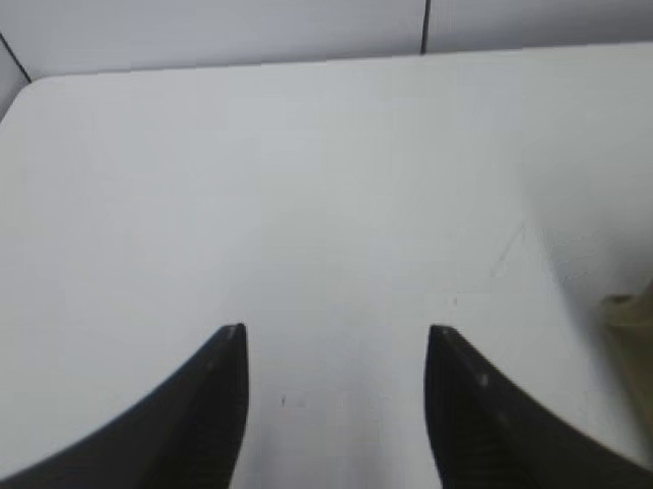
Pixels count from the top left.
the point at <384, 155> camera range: 0.385 metres.
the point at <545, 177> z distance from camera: 0.374 metres.
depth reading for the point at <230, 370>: 0.100 metres.
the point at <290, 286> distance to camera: 0.321 metres.
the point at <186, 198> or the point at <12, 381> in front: The point at <12, 381>.
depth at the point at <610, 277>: 0.316 metres.
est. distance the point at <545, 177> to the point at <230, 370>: 0.334 metres.
